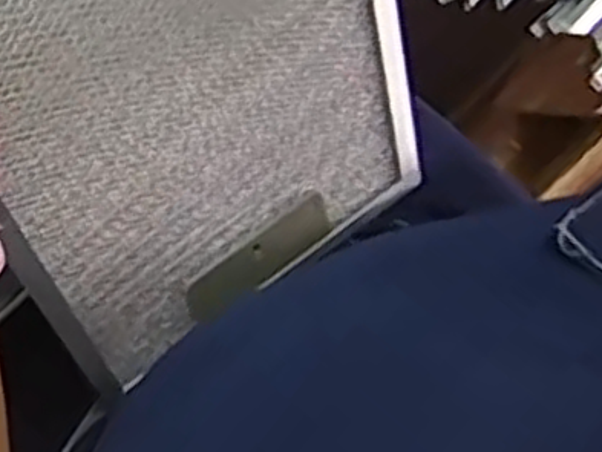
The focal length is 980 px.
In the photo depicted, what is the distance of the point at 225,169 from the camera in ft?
1.486

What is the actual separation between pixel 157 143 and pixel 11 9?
111 millimetres

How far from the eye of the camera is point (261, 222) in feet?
1.612

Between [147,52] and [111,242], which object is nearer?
[147,52]

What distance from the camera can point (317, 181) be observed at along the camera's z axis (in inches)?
19.84

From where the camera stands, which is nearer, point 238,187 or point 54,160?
point 54,160

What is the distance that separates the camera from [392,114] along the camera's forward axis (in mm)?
503

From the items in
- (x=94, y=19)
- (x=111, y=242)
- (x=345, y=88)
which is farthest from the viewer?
(x=345, y=88)

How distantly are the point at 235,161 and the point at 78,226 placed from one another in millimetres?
85

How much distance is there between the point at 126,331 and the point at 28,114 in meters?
0.160

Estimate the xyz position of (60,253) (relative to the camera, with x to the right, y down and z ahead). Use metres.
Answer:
(-0.100, 0.012, 0.404)

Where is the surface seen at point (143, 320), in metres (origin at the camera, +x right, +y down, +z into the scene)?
(-0.077, 0.046, 0.480)

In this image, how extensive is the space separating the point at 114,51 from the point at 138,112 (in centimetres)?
3.7

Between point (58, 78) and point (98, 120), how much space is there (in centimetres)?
3.3

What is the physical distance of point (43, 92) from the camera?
0.346 m

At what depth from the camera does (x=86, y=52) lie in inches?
13.76

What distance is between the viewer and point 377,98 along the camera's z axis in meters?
0.489

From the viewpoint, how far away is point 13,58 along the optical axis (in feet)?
1.066

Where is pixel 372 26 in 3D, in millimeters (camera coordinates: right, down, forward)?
(32, -91, 457)

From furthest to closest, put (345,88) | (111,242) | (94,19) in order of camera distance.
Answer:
(345,88) → (111,242) → (94,19)

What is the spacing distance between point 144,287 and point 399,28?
169 mm

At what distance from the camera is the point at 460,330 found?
0.950ft

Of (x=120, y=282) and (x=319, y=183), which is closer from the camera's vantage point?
(x=120, y=282)
